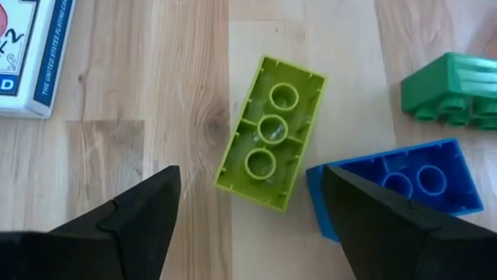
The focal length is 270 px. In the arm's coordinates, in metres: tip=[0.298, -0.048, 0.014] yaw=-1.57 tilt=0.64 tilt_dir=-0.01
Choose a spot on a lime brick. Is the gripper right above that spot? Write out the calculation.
Lime brick: pixel (271, 133)
Going straight down, the gripper lands at: (254, 180)
Offset right in the picture ≈ 0.007 m
Offset up in the picture ≈ 0.021 m
Picture right, in the arm's axes = (cos(yaw), sin(yaw)) = (cos(-1.57), sin(-1.57)) = (0.001, -1.000)
Picture up, in the arm's axes = (-sin(yaw), cos(yaw)) = (1.000, 0.001)
Move = offset right × picture right + offset up × picture up = 0.007 × (0.001, -1.000) + 0.021 × (1.000, 0.001) = (0.021, -0.007) m
Target = tip + move = (0.298, -0.048) + (0.021, -0.007) = (0.319, -0.055) m
Distance to move = √(0.021² + (-0.007)²) = 0.022 m
Lined up (within 0.02 m)? 0.022 ≥ 0.02, so no
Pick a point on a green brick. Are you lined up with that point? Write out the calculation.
Green brick: pixel (452, 87)
Going straight down, the gripper lands at: (254, 180)
Offset right in the picture ≈ 0.085 m
Offset up in the picture ≈ 0.038 m
Picture right, in the arm's axes = (cos(yaw), sin(yaw)) = (cos(-1.57), sin(-1.57)) = (0.001, -1.000)
Picture up, in the arm's axes = (-sin(yaw), cos(yaw)) = (1.000, 0.001)
Move = offset right × picture right + offset up × picture up = 0.085 × (0.001, -1.000) + 0.038 × (1.000, 0.001) = (0.038, -0.085) m
Target = tip + move = (0.298, -0.048) + (0.038, -0.085) = (0.336, -0.133) m
Distance to move = √(0.038² + (-0.085)²) = 0.093 m
Lined up (within 0.02 m)? 0.093 ≥ 0.02, so no
